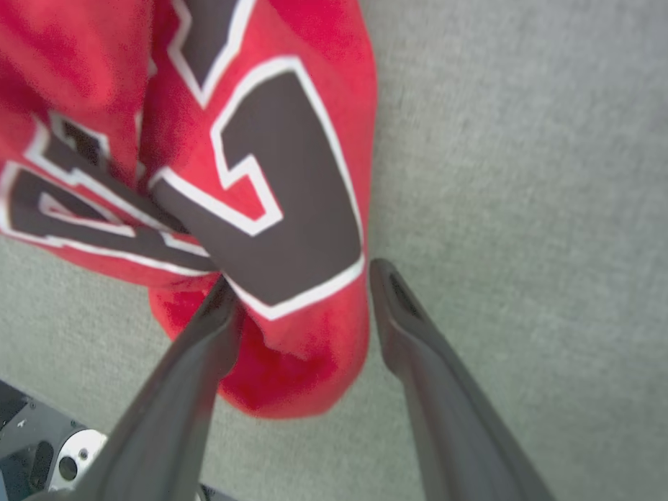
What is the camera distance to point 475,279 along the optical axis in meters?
0.116

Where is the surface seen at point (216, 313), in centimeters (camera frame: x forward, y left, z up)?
(8.5, 2.9, -1.6)

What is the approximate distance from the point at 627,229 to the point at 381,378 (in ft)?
0.294

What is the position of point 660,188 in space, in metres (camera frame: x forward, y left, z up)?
(0.111, -0.099, 0.019)

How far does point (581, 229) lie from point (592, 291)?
0.065ft

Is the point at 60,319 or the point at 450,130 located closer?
the point at 450,130

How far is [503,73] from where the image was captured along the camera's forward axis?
0.376 feet

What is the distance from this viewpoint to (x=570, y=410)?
0.380 feet

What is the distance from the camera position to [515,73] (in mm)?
114

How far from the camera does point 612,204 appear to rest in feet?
0.367

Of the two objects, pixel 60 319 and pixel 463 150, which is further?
pixel 60 319

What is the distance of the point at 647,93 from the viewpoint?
0.111 m

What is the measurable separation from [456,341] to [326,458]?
2.52 inches

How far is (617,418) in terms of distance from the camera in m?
0.115

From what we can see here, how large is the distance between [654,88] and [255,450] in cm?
18.3

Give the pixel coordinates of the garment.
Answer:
[26,88]

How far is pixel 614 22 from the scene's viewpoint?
0.370ft
